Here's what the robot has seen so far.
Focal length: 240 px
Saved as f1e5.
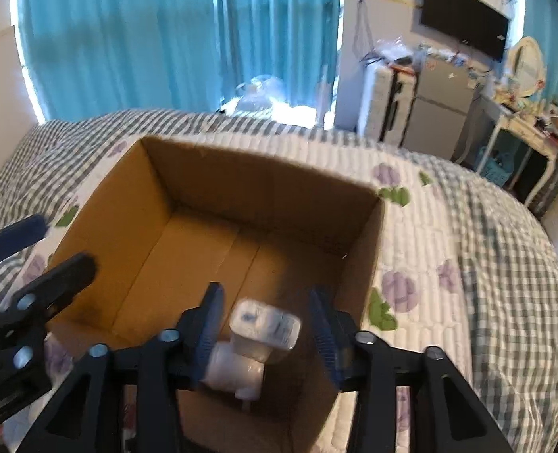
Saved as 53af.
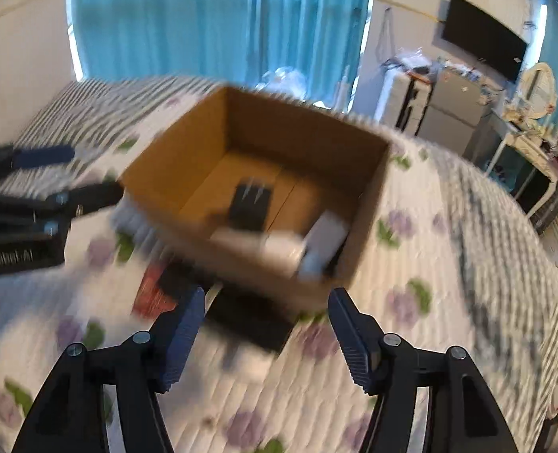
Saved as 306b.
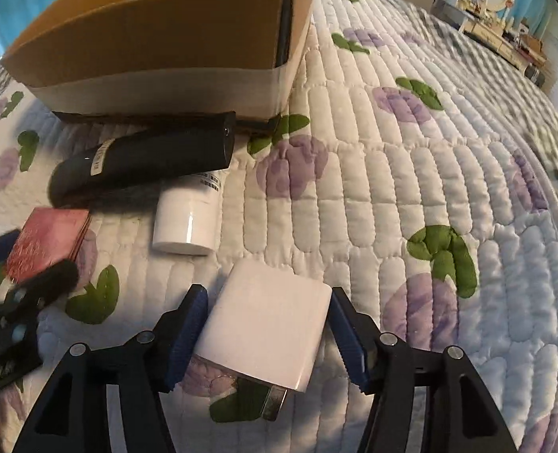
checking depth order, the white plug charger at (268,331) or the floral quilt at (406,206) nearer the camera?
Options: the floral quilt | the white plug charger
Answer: the white plug charger
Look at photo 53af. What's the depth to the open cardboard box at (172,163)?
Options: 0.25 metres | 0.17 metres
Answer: 0.25 metres
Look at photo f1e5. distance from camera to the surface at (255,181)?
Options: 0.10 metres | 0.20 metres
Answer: 0.20 metres
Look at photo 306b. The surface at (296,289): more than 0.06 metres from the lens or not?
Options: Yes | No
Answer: Yes
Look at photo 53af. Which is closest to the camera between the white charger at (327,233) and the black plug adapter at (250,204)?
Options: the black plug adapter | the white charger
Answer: the black plug adapter
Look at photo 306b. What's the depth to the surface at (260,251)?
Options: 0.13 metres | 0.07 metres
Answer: 0.13 metres
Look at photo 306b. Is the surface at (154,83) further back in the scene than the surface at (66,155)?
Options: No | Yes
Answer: No
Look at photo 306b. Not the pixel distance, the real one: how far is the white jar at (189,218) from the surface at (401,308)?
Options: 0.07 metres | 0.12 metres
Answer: 0.12 metres
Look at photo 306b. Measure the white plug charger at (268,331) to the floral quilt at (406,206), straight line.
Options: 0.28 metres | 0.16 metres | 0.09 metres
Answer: 0.09 metres
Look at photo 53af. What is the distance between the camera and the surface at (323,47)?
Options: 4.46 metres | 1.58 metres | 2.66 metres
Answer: 1.58 metres
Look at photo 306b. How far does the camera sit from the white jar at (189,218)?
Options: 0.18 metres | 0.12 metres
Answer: 0.12 metres
